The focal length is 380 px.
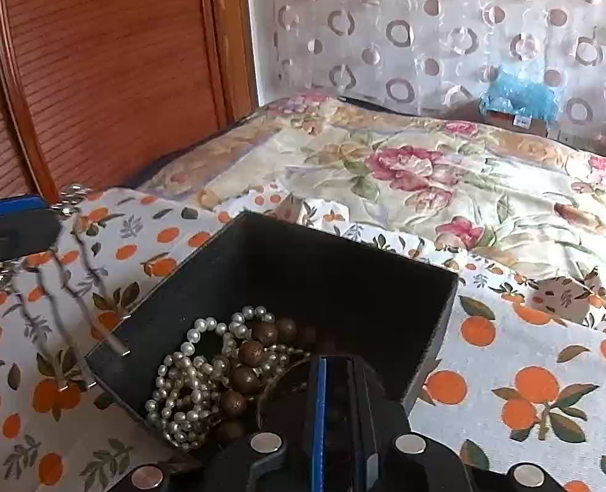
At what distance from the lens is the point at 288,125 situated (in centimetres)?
118.9

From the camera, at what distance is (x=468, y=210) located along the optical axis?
78.8 cm

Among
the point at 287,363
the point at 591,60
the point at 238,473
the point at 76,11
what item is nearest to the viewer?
the point at 238,473

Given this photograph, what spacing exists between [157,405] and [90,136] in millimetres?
908

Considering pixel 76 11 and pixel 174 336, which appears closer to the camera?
pixel 174 336

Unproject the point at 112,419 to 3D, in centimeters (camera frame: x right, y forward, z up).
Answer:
(-11.0, 18.0, -9.5)

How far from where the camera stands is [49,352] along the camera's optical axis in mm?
222

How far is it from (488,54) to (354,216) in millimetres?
1382

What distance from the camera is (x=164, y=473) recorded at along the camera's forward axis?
66 millimetres

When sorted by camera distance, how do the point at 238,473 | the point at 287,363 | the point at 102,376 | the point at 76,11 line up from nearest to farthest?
the point at 238,473
the point at 102,376
the point at 287,363
the point at 76,11

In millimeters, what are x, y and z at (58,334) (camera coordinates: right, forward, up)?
(-183, 235, -61)

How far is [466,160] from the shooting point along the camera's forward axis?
991 millimetres

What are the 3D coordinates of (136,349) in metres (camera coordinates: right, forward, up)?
(-0.083, 0.170, -0.049)

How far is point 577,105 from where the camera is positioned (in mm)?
1393

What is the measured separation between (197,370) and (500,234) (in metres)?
0.700

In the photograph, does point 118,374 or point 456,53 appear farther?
point 456,53

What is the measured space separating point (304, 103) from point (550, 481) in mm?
1376

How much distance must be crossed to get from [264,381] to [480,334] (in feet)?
0.411

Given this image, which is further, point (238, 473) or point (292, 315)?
point (292, 315)

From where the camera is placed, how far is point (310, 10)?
5.873 ft

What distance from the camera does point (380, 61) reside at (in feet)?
5.910

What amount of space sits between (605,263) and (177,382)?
0.812 meters

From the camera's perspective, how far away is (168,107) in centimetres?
107.2
